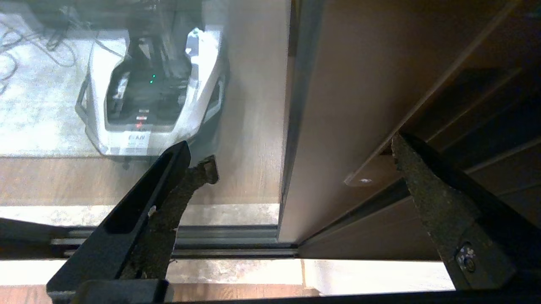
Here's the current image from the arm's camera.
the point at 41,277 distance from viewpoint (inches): 42
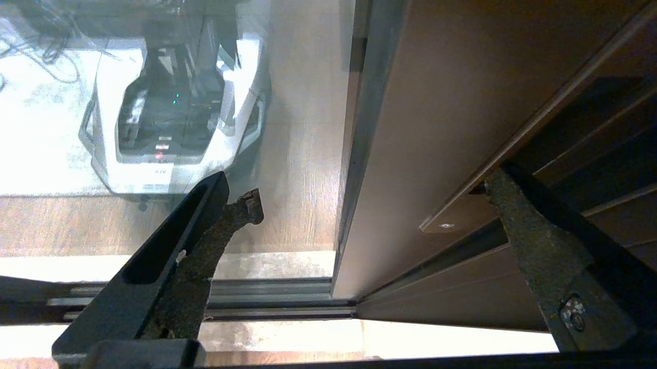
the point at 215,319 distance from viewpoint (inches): 41
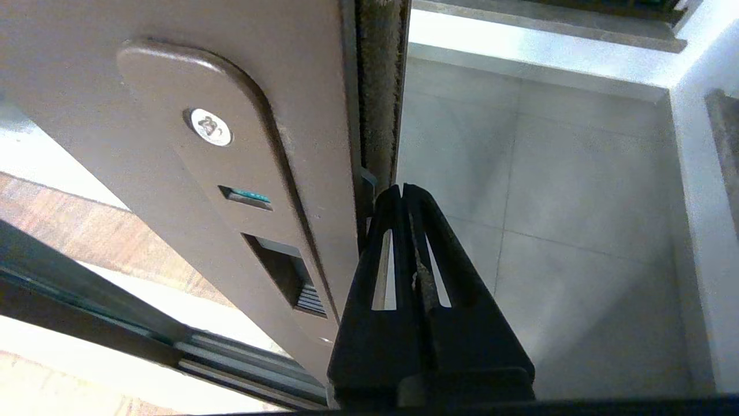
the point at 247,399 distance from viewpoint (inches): 42
